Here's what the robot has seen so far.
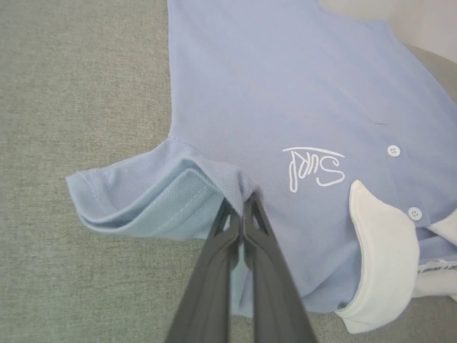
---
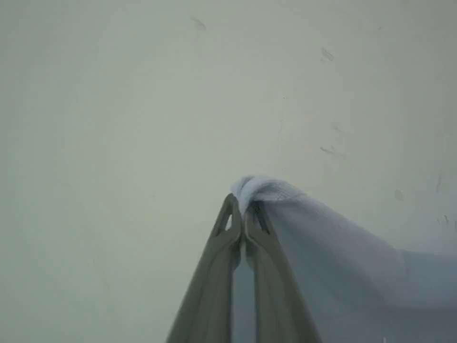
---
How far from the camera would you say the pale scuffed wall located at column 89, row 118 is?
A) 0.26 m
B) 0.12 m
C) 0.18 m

A) 0.26 m

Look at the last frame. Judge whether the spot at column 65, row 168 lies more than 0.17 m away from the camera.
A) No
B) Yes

B) Yes

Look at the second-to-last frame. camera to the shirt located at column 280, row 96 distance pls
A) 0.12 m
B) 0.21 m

B) 0.21 m

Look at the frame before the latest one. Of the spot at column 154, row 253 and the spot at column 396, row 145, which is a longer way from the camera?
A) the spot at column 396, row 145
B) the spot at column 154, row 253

A) the spot at column 396, row 145

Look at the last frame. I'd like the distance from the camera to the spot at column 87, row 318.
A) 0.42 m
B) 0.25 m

B) 0.25 m

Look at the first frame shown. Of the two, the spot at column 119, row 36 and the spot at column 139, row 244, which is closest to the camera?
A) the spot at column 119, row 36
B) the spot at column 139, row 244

B) the spot at column 139, row 244

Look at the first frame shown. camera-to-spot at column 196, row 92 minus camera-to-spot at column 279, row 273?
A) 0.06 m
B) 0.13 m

B) 0.13 m

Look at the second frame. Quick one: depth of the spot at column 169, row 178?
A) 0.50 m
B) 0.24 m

B) 0.24 m

